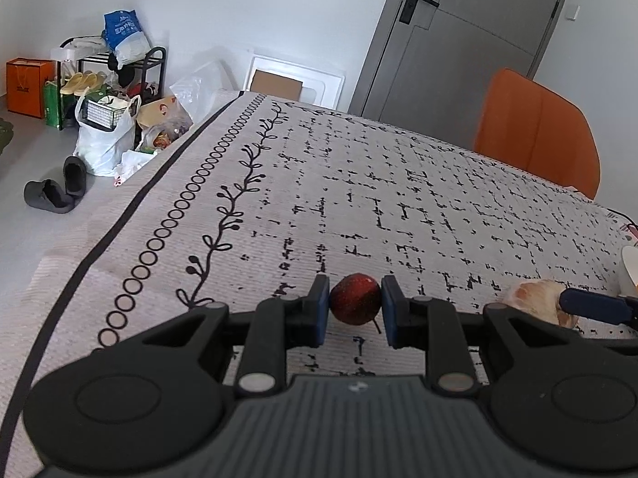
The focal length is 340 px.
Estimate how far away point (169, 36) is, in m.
1.394
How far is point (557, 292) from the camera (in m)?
0.225
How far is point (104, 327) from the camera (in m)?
0.116
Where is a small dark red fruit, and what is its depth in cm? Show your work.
Pixel: (356, 294)
Edge pixels: (355, 273), (355, 325)
Apparent size = 325 - 273 = 52 px
True size ≈ 2.2 cm
Depth = focal length * true size / apparent size = 340 * 2.2 / 52 = 14.4 cm
